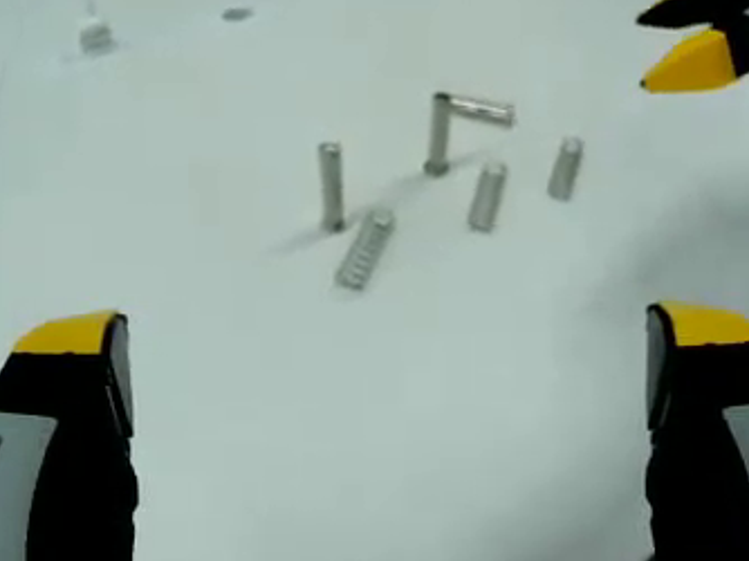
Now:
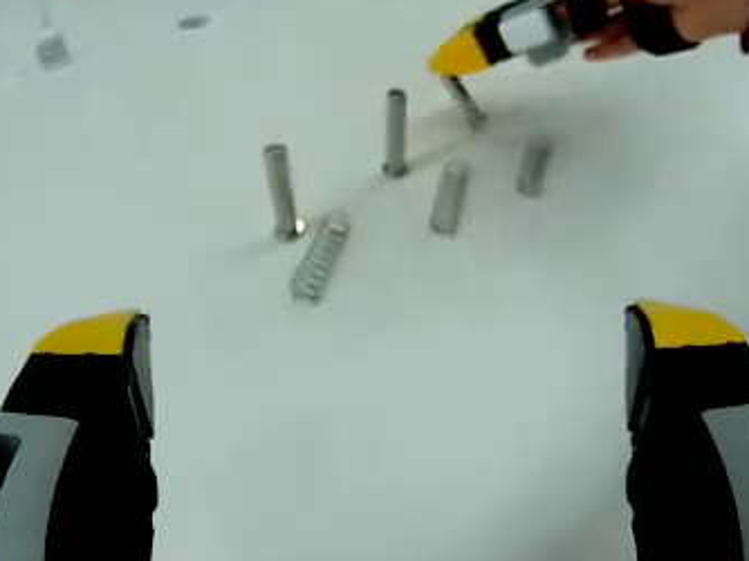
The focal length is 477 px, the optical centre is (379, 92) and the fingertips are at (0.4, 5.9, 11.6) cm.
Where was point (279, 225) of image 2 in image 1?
[326, 218]
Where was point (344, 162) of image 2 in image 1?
[388, 159]
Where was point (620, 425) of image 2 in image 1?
[640, 424]
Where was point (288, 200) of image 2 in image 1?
[337, 195]
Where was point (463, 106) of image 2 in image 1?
[501, 109]
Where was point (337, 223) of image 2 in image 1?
[381, 217]
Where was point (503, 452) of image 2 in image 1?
[531, 443]
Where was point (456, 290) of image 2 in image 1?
[491, 285]
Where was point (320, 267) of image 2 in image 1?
[365, 259]
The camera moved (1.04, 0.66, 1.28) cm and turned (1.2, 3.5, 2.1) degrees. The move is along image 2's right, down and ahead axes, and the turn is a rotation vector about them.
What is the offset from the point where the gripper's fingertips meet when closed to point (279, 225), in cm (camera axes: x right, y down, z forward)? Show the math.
In image 1: (326, 218)
Lens distortion: too large to triangulate
Depth ≈ 25.0 cm
Right of the camera ≈ -5.5 cm
Down from the camera ≈ 7.3 cm
Offset = (right, down, depth) − fingertips = (-5.5, 7.3, 25.0) − (0.4, 5.9, 11.6) = (-5.9, 1.4, 13.4) cm
Between the fingers? no
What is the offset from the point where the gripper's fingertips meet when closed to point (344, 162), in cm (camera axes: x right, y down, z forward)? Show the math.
In image 1: (388, 159)
Lens distortion: small
Without the rotation = (388, 159) rotated by (-1.2, -3.5, -2.1) degrees = (361, 169)
Disparity in x = 361 − 344 = 17 px
Pixels from centre = 361 − 379 = -18 px
Depth = (focal length × move right − pixels from centre × move ahead) ÷ disparity = (477 × 1.04 − (-18) × 1.28) ÷ 17 = (496.08 − (-23.04)) ÷ 17 = 519.12 ÷ 17 = 30.5 cm
Right of the camera = (x − centre x) × depth ÷ focal length = (344 − 379) × 30.5 ÷ 477 = -2.2 cm
Down from the camera = (y − centre y) × depth ÷ focal length = (162 − 92) × 30.5 ÷ 477 = 4.5 cm
Offset = (right, down, depth) − fingertips = (-2.2, 4.5, 30.5) − (0.4, 5.9, 11.6) = (-2.6, -1.4, 18.9) cm
Between the fingers? no
